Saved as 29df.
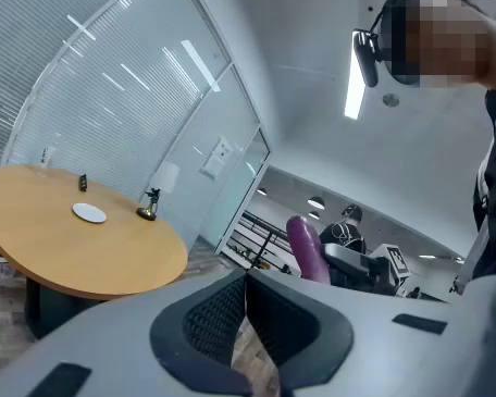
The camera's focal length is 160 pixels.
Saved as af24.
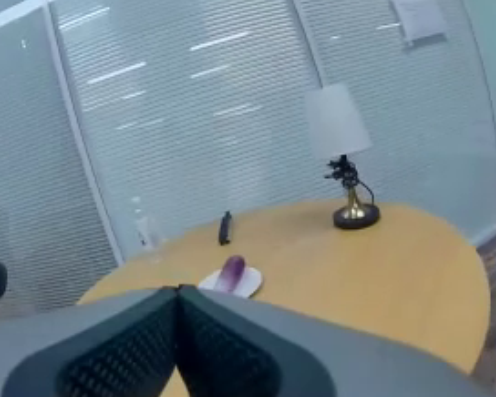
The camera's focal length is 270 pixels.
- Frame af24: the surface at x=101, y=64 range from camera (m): 0.99
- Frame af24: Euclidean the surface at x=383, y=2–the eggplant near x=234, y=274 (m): 1.43
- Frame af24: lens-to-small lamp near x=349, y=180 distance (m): 0.78
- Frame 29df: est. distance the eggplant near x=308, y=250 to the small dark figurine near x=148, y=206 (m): 1.02
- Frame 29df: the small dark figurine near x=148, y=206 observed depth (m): 0.95
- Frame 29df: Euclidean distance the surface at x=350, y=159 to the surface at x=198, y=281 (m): 3.54
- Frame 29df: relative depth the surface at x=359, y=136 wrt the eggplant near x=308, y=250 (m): 2.11
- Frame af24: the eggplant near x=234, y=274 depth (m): 0.64
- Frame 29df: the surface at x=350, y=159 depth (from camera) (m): 2.86
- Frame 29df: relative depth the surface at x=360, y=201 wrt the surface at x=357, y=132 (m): 0.35
